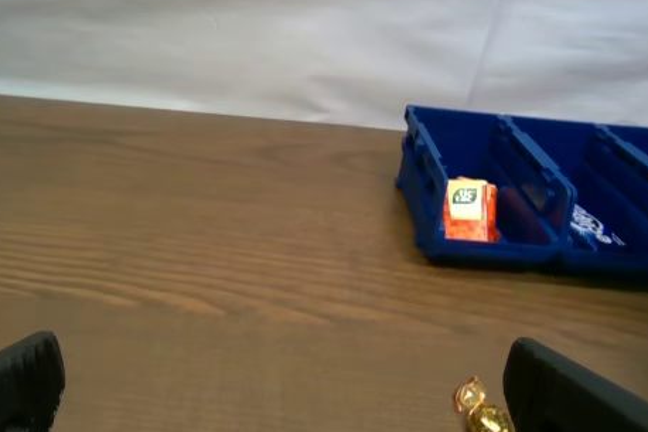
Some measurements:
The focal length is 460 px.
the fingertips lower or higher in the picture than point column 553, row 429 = Higher.
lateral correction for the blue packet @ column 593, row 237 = Right.
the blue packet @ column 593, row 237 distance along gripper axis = 28.6 cm.
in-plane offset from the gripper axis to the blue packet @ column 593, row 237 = 26.1 cm right, 13.6 cm down.
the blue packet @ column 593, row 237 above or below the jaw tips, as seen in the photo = Above.
